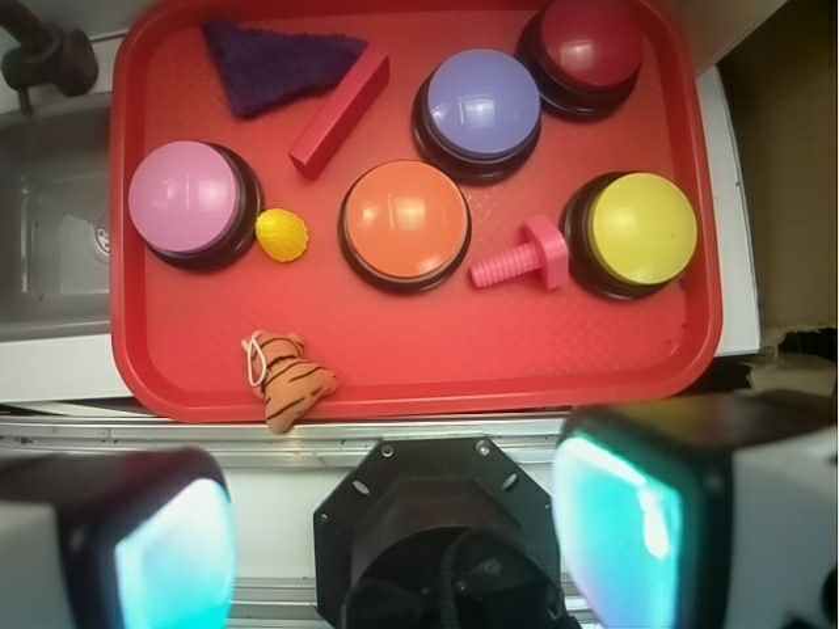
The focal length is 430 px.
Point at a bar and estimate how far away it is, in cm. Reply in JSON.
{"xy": [340, 113], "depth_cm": 26.4}
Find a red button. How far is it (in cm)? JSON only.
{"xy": [590, 46], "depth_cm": 26.3}
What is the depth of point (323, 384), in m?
0.27
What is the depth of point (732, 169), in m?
0.32
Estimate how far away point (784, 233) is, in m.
0.29
